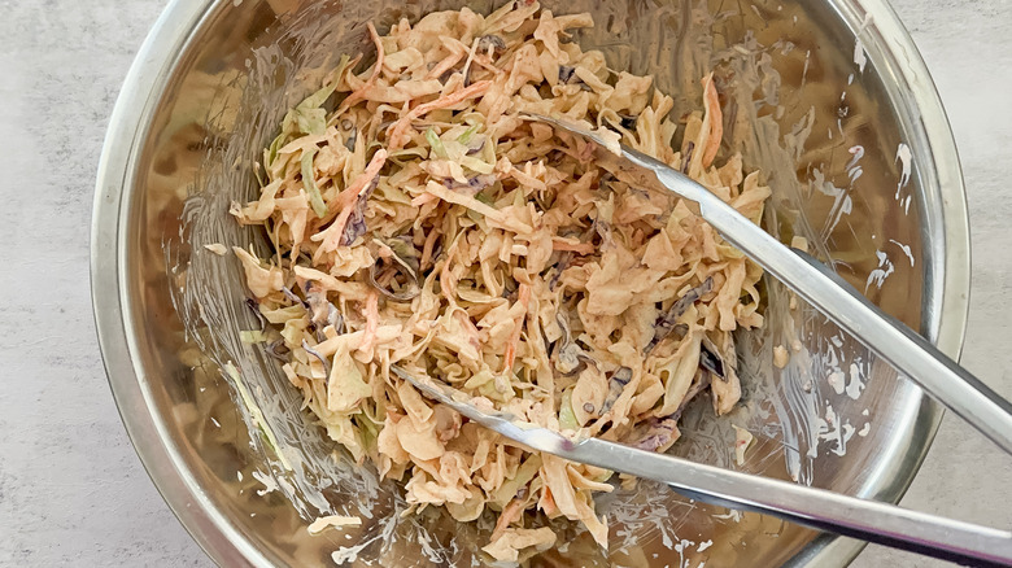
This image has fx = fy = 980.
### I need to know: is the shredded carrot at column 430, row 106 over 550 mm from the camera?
No.

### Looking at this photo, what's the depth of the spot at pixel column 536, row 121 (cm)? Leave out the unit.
30.8

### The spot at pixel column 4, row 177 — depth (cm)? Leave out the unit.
32.6

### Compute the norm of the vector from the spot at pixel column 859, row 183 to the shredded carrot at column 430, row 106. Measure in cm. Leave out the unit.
12.8

